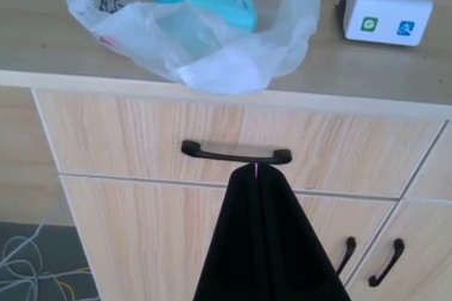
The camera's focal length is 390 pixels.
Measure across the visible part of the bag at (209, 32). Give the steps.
Physical span ≈ 20.6 cm
Opposite edges: (91, 32), (313, 32)
Span in the image = 313 - 91 = 222 px
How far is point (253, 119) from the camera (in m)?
0.431
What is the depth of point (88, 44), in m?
0.432
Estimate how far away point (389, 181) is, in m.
0.466
